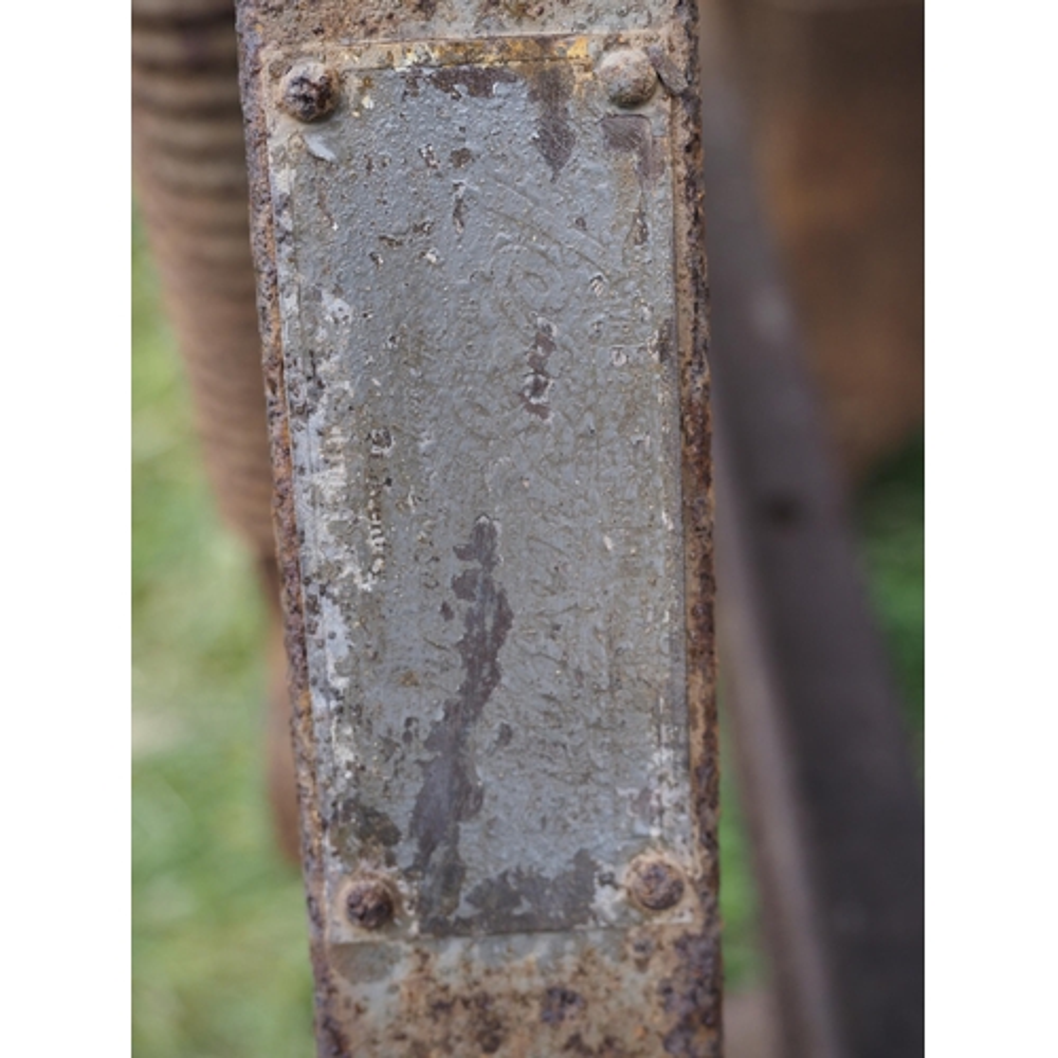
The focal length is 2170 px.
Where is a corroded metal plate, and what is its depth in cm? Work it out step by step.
Pixel: (491, 551)
Edge pixels: (458, 43), (525, 1050)
Apparent size = sqrt((525 - 458)^2 + (1050 - 43)^2) = 1009 px
Real size ≈ 14.0 cm
Depth = focal length * real size / apparent size = 2170 * 14.0 / 1009 = 30.1 cm
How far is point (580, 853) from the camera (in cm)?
31.0
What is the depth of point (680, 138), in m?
0.296
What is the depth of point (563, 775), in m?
0.307
